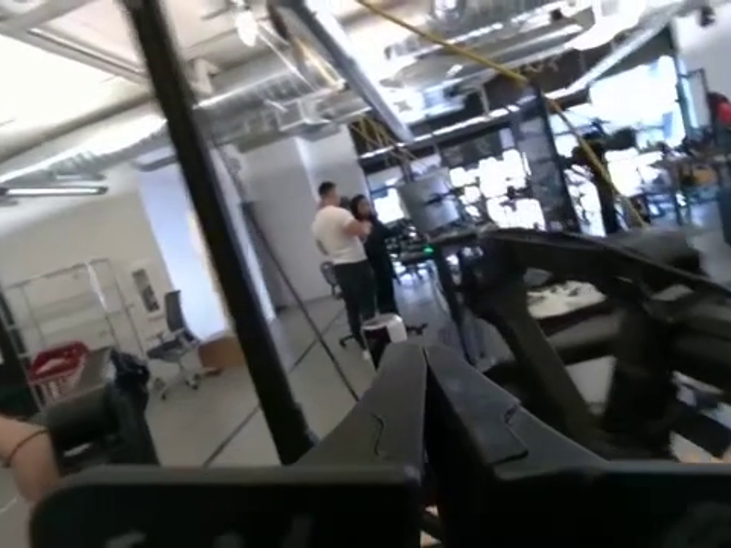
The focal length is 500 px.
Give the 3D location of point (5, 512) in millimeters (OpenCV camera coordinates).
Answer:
(-2552, 1692, 3526)

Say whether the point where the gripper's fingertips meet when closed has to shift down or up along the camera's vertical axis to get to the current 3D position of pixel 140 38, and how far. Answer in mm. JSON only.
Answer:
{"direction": "up", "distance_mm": 304}

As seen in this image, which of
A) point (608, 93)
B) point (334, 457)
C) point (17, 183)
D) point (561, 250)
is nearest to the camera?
point (334, 457)

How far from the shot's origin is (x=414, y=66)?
16.342ft

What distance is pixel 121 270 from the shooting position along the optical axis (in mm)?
5335

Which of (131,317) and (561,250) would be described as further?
(131,317)

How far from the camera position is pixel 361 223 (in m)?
4.192

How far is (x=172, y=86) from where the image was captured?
60.7 centimetres

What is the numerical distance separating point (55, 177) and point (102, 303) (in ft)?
4.486

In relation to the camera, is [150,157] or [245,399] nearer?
[245,399]

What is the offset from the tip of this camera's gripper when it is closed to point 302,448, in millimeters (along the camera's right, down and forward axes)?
(-95, 206, 529)

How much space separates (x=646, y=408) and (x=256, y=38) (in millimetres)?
3960

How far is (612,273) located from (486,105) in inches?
207.61

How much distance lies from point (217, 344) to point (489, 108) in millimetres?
3924

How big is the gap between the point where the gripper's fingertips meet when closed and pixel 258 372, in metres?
0.557

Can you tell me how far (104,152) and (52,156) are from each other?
1.477 feet

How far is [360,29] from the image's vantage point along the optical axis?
405.2cm

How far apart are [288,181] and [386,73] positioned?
1571 mm

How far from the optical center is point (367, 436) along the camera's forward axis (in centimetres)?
6.6

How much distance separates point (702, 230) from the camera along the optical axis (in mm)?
4937

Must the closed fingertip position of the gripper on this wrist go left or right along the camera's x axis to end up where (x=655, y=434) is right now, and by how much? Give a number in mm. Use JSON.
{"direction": "right", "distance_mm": 256}

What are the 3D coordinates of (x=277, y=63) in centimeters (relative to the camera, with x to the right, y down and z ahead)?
(-74.5, -179.9, 424.4)

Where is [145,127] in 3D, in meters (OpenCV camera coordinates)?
(-1.997, -1.334, 4.535)

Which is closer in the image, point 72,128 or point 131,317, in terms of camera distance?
point 72,128

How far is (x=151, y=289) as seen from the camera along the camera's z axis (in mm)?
5354

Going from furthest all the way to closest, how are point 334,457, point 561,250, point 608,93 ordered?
point 608,93 → point 561,250 → point 334,457

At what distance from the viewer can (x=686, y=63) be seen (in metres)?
4.821
